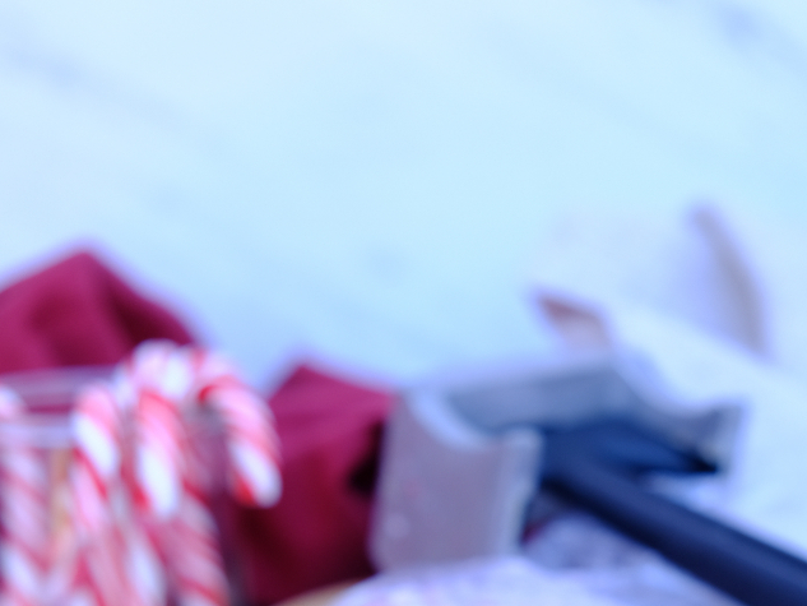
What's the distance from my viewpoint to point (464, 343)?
68.6 centimetres
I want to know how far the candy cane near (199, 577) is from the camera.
49.7 centimetres
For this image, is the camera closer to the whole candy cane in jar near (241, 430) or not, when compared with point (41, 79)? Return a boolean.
true
